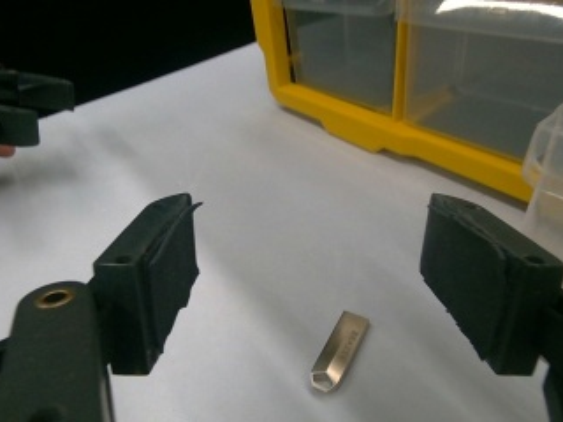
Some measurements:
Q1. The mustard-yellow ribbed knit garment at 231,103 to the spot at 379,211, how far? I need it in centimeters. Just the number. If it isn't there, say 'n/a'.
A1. n/a

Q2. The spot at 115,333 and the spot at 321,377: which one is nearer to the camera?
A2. spot at 115,333

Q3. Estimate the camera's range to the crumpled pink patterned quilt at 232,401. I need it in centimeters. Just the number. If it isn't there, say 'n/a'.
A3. n/a

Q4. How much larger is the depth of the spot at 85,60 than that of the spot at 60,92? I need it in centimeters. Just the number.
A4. 32.8

